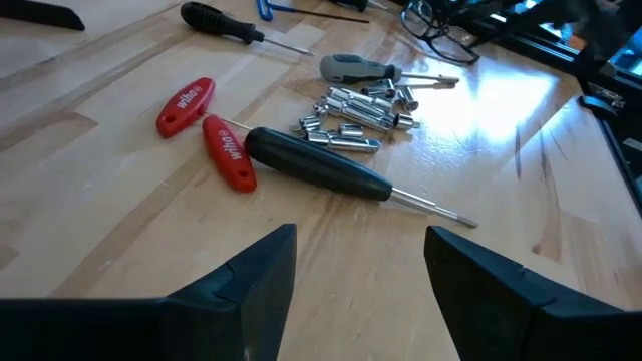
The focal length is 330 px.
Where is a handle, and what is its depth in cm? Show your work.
Pixel: (286, 153)
Edge pixels: (245, 138), (390, 194)
Size in the image = sqrt((390 - 245)**2 + (194 - 138)**2) = 155 px
True size ~ 11.9 cm
Distance from the camera = focal length * true size / size in the image = 330 * 11.9 / 155 = 25.3 cm
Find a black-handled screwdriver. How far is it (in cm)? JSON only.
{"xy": [204, 18], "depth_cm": 36.0}
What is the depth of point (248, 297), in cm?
6.2
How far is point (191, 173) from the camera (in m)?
0.240
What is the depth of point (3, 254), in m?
0.176
